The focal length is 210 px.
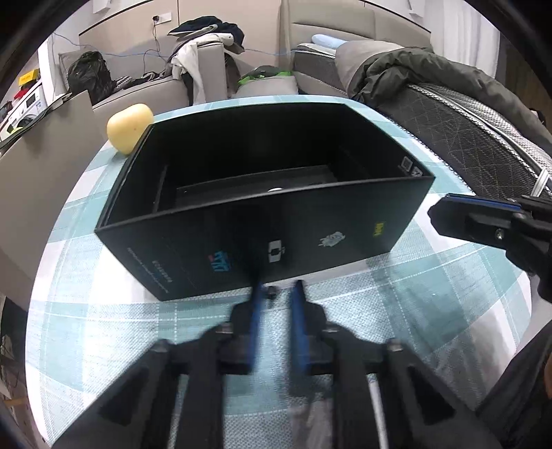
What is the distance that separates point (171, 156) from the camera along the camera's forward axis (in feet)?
0.52

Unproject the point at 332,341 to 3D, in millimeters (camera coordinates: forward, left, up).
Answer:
(71, -21, -40)

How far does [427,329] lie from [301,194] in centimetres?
12.7

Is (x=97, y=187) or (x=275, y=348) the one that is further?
(x=97, y=187)

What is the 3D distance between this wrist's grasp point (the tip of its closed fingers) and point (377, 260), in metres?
0.08

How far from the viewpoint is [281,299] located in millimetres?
125

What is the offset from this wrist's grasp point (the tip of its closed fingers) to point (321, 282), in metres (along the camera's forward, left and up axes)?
(0.002, -0.030, 0.004)

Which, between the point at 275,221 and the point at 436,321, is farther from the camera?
the point at 436,321

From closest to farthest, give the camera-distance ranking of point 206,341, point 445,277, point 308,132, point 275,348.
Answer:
1. point 206,341
2. point 275,348
3. point 445,277
4. point 308,132

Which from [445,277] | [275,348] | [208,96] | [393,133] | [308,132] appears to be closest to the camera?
[275,348]

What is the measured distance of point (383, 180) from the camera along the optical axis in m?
0.09

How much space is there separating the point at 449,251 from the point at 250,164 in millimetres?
206

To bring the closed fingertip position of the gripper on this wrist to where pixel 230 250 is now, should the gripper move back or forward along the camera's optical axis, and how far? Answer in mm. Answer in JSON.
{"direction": "back", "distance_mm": 34}

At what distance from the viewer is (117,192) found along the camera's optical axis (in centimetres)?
8.2

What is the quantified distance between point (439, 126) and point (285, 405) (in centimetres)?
73.2

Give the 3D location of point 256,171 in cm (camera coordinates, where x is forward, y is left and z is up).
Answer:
(19.8, 1.8, 6.1)

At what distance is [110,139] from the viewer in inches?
8.13

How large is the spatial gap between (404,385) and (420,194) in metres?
0.10

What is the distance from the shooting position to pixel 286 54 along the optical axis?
1262 millimetres

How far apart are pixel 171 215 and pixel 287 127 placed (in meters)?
0.14

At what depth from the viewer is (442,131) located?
432 millimetres

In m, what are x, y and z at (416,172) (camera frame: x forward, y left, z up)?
(0.104, -0.086, 0.038)

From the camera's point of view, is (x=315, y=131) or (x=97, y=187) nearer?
(x=315, y=131)

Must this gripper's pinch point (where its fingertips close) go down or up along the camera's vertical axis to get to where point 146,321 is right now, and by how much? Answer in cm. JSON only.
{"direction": "down", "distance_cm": 2.0}

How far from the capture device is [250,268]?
0.11 m

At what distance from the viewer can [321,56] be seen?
90.5 cm

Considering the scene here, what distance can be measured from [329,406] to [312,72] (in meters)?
1.56
